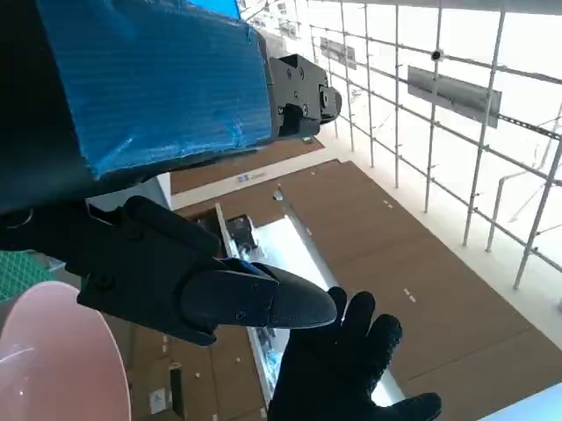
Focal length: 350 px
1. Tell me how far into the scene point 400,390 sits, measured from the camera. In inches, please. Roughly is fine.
72 in.
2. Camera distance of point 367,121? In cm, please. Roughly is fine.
430 cm.
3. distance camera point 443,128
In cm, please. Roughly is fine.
313 cm.
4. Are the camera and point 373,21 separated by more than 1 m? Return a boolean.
True
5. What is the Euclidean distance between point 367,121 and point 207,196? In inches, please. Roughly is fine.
86 in.
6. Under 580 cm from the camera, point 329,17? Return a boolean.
True
